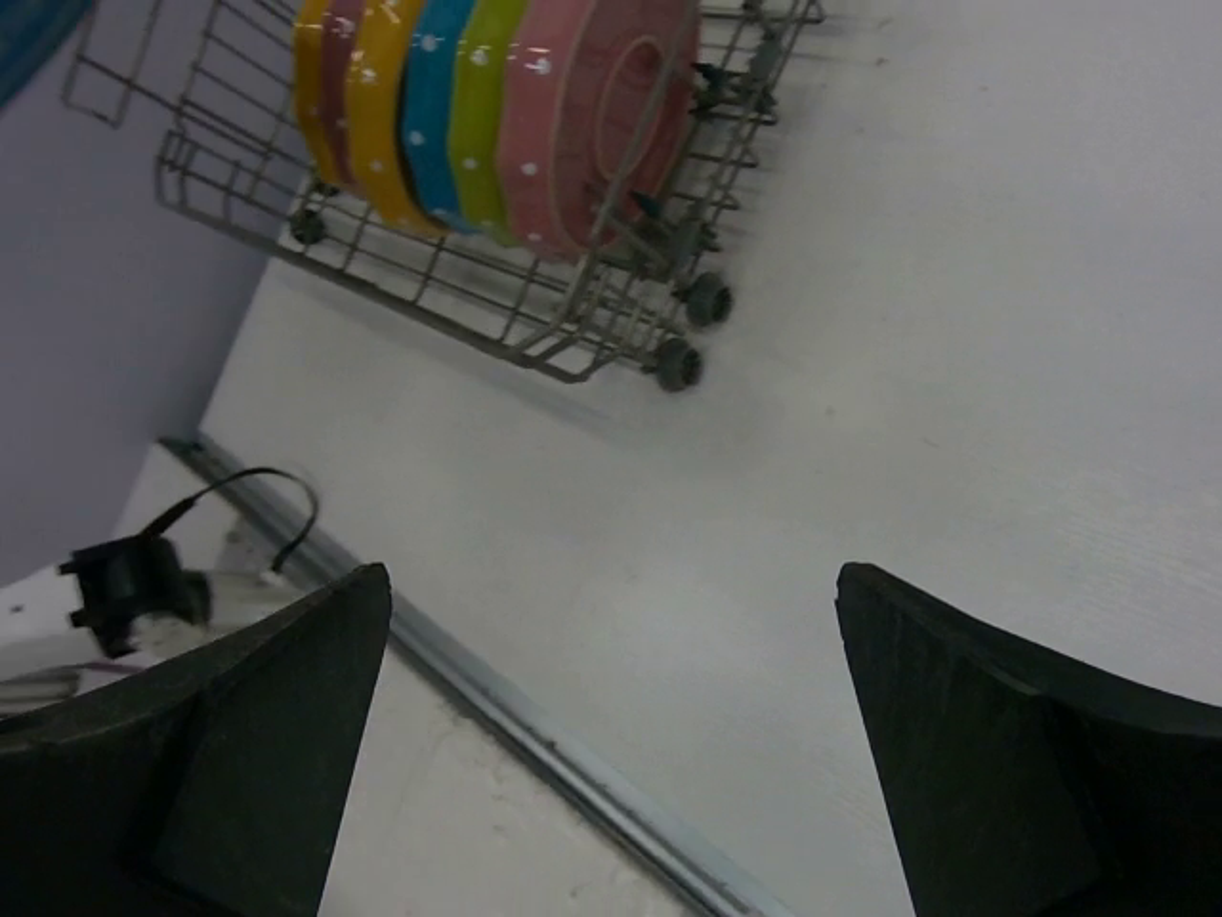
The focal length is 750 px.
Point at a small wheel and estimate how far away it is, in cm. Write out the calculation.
Position in the image: (680, 363)
Edge pixels: (679, 339), (679, 390)
Span in the image = 390 - 339 = 51 px
Real span ≈ 3.3 cm
Depth = focal length * real span / span in the image = 750 * 3.3 / 51 = 48.5 cm
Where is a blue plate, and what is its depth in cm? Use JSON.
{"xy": [426, 157], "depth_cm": 43.1}
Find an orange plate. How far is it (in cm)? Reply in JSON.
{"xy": [379, 58], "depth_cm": 41.5}
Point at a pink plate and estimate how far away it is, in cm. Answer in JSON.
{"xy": [587, 58], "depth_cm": 36.8}
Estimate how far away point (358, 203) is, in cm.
71.7
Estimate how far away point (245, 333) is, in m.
0.801
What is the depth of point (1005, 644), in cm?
9.8
